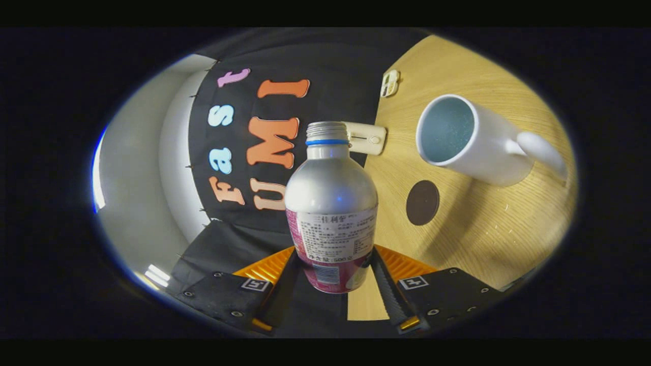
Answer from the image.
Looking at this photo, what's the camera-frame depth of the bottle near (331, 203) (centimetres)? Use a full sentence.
The depth of the bottle near (331, 203) is 8.9 centimetres.
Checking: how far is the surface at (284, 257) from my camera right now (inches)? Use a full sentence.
Seen from the camera, the surface at (284, 257) lies at a depth of 4.5 inches.
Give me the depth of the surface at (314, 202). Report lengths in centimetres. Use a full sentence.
In this image, the depth of the surface at (314, 202) is roughly 9.1 centimetres.
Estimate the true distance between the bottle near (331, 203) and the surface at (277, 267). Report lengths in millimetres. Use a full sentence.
The surface at (277, 267) lies at a distance from the bottle near (331, 203) of about 65 millimetres.
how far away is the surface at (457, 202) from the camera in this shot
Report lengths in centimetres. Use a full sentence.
The estimated depth of the surface at (457, 202) from the camera is 14.5 centimetres.
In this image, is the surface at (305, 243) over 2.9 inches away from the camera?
Yes.
